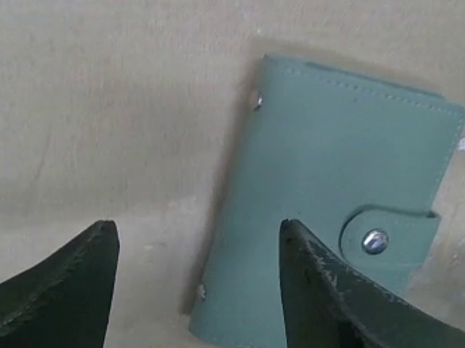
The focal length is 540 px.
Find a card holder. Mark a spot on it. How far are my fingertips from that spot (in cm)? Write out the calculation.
Where the fingertips would meet: pixel (197, 232), depth ≈ 14.8 cm
Card holder: pixel (345, 151), depth ≈ 18.2 cm
Forward = object depth - fingertip depth = 18.2 - 14.8 = 3.4 cm
Right of the fingertips ≈ 4.8 cm
Down from the fingertips ≈ -2.2 cm
Total distance = sqrt(forward^2 + right^2 + down^2) = sqrt(3.4^2 + 4.8^2 + (-2.2)^2) = 6.3 cm
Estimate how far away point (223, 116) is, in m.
0.188
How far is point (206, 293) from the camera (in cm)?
19.2
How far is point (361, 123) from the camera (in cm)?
18.1
